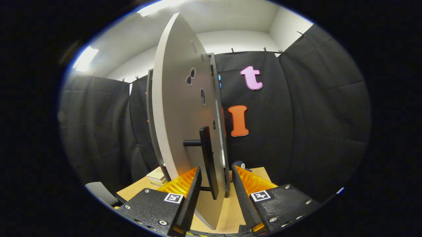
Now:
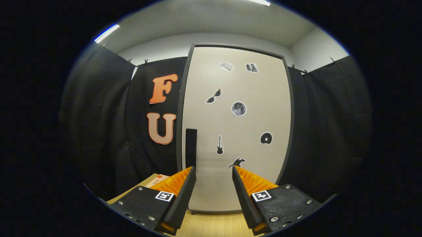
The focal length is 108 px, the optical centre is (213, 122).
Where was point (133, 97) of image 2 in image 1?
[134, 109]
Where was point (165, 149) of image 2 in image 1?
hidden
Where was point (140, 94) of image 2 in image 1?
[139, 106]
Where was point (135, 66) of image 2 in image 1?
[130, 83]
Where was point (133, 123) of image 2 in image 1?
[139, 129]
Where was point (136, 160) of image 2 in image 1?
[147, 158]
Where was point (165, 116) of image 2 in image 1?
hidden
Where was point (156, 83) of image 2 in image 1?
hidden
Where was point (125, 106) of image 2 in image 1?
[130, 117]
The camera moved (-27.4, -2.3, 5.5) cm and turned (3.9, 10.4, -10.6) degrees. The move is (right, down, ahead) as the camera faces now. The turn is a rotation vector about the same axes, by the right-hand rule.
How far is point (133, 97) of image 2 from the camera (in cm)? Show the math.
Same point in image 1: (134, 109)
Lens distortion: too large to triangulate
Depth by eye ≈ 77.8 cm
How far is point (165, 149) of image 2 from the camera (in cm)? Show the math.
Same point in image 1: hidden, so can't triangulate
Depth by eye ≈ 76.3 cm
